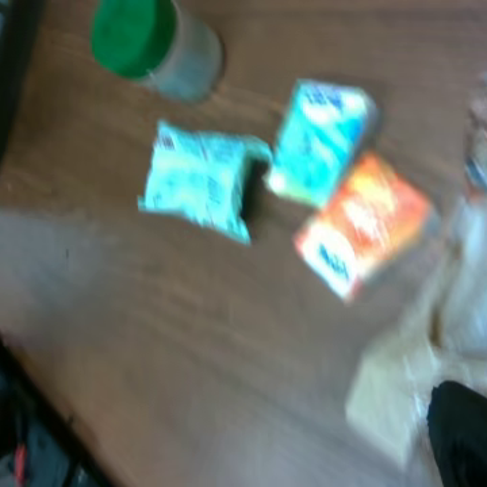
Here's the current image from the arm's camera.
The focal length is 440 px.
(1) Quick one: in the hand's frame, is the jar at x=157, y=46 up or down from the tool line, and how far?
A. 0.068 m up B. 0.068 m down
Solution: A
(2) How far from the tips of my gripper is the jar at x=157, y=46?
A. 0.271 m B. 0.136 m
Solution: A
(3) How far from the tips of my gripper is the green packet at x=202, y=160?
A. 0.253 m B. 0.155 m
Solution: A
